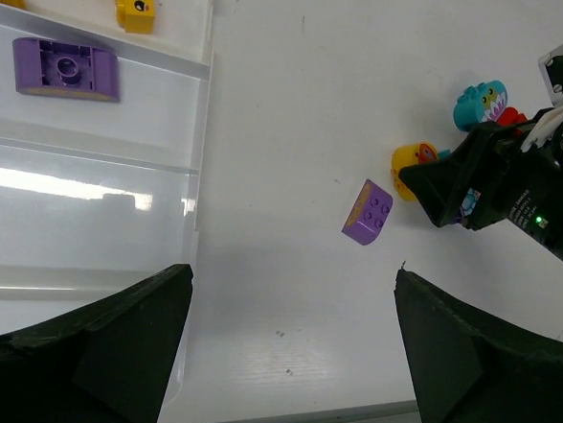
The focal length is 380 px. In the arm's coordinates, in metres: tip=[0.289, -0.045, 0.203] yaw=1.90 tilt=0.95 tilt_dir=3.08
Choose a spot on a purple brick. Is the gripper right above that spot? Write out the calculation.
Purple brick: pixel (371, 210)
Spot straight below the gripper: (194, 246)
Gap right in the picture ≈ 0.170 m
Gap up in the picture ≈ 0.034 m
Picture right, in the arm's axes = (cos(yaw), sin(yaw)) = (cos(1.90), sin(1.90)) = (-0.323, 0.946)
Picture up, in the arm's axes = (-sin(yaw), cos(yaw)) = (-0.946, -0.323)
Move = gap right · picture right + gap up · picture up = 0.170 · (-0.323, 0.946) + 0.034 · (-0.946, -0.323) = (-0.087, 0.150) m
Goal = tip + move = (0.289, -0.045) + (-0.087, 0.150) = (0.202, 0.105) m
Length of the move = √((-0.087)² + 0.150²) = 0.173 m
Lined up (within 0.02 m)? 0.173 ≥ 0.02, so no
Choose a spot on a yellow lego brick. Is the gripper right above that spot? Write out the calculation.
Yellow lego brick: pixel (135, 14)
Spot straight below the gripper: (194, 246)
Gap right in the picture ≈ -0.048 m
Gap up in the picture ≈ 0.165 m
Picture right, in the arm's axes = (cos(yaw), sin(yaw)) = (cos(1.90), sin(1.90)) = (-0.323, 0.946)
Picture up, in the arm's axes = (-sin(yaw), cos(yaw)) = (-0.946, -0.323)
Move = gap right · picture right + gap up · picture up = -0.048 · (-0.323, 0.946) + 0.165 · (-0.946, -0.323) = (-0.141, -0.099) m
Goal = tip + move = (0.289, -0.045) + (-0.141, -0.099) = (0.148, -0.144) m
Length of the move = √((-0.141)² + (-0.099)²) = 0.172 m
Lined up (within 0.02 m)? 0.172 ≥ 0.02, so no
